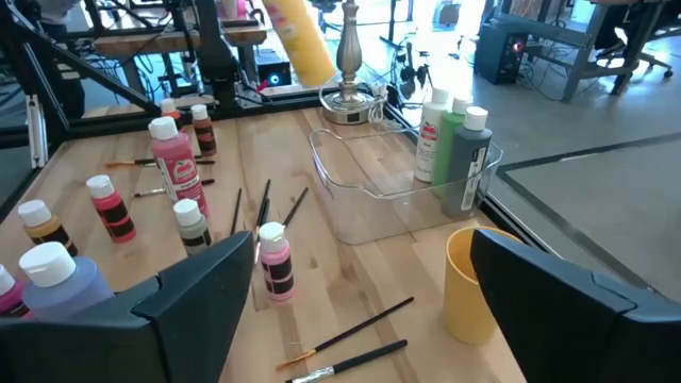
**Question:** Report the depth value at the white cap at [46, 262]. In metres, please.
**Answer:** About 0.247 metres

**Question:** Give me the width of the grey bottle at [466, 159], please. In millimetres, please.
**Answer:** About 44 millimetres

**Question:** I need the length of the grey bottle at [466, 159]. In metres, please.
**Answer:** About 0.165 metres

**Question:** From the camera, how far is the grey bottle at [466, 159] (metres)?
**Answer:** About 0.465 metres

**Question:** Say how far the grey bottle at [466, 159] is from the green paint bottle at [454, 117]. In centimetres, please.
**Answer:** About 6.6 centimetres

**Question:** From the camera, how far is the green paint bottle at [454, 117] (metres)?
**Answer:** About 0.488 metres

